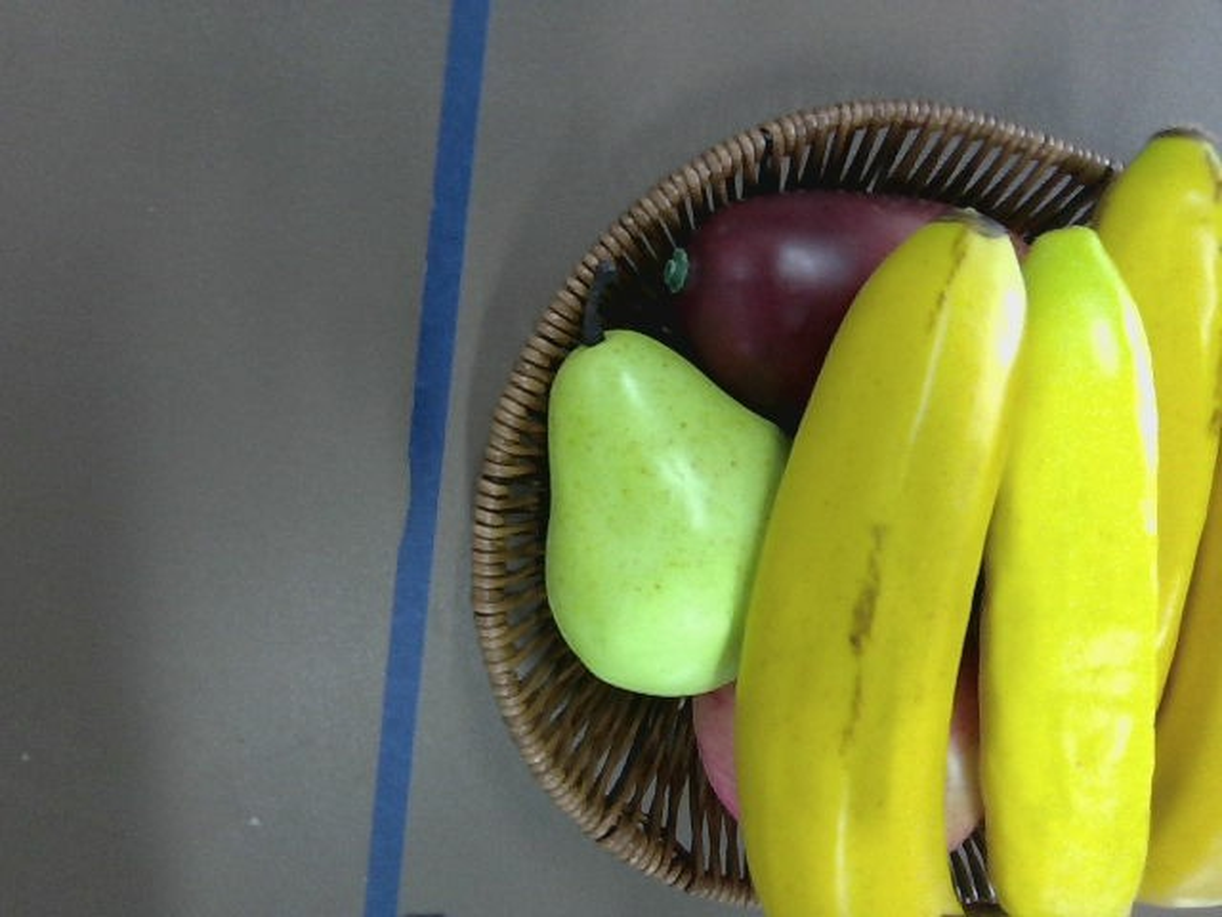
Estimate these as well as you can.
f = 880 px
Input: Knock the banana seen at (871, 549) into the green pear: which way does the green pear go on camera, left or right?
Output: left
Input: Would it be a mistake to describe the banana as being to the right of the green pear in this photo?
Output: no
